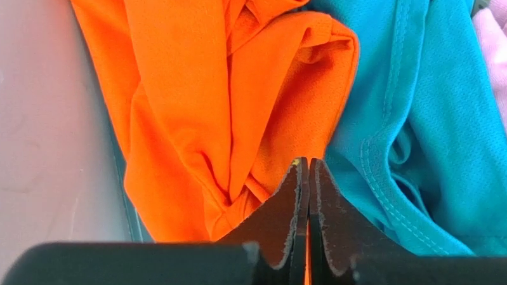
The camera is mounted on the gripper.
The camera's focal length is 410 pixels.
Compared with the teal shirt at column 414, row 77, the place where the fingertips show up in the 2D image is lower.
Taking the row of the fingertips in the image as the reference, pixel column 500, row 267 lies below it.
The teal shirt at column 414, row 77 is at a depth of 18 centimetres.
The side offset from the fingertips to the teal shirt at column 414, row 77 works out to 4 centimetres right.
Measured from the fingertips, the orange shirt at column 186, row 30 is 8 centimetres away.
